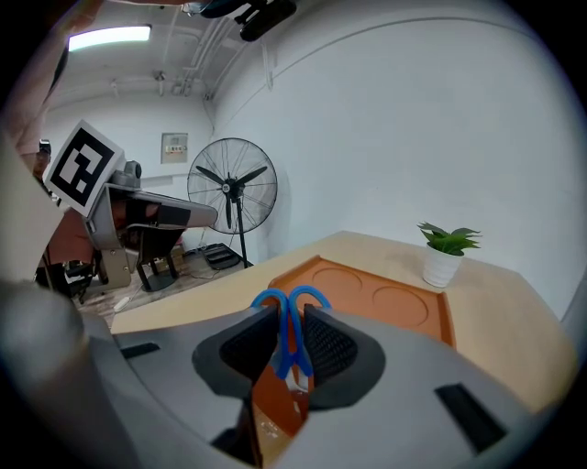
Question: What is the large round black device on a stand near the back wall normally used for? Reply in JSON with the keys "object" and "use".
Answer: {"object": "fan", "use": "moving air to cool a space"}

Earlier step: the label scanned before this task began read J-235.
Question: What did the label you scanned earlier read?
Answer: It read J-235

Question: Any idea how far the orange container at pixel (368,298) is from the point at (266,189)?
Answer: As the crow flies, the orange container at pixel (368,298) to the point at (266,189) is 974 mm.

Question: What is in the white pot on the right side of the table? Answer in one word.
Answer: Plant

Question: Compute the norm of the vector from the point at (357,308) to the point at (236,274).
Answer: From the point at (357,308) to the point at (236,274) it is 311 mm.

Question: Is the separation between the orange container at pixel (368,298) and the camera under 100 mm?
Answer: No.

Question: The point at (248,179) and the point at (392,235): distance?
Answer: As the crow flies, the point at (248,179) to the point at (392,235) is 991 mm.

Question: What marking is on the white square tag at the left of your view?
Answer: A black-and-white fiducial marker pattern

